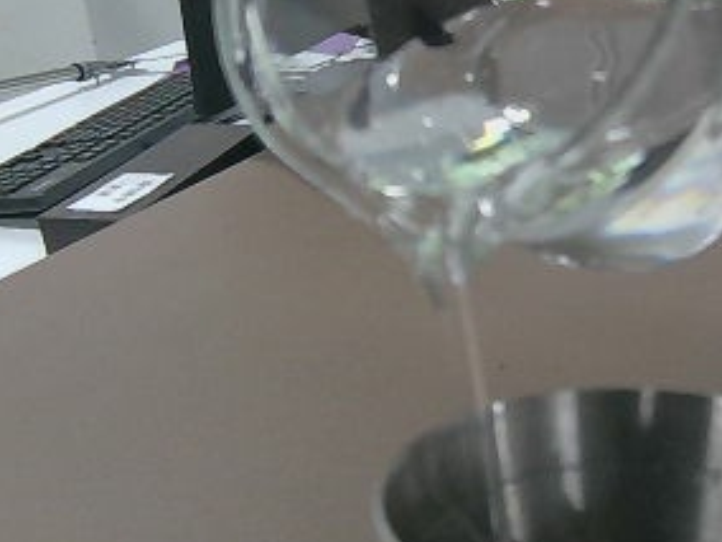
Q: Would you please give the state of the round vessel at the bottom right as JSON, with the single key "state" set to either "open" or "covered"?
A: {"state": "open"}
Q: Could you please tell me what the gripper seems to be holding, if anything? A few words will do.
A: A clear, see-through container
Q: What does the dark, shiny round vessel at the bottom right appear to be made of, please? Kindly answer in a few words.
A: Shiny metal
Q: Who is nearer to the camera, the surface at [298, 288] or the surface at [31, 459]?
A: The surface at [31, 459].
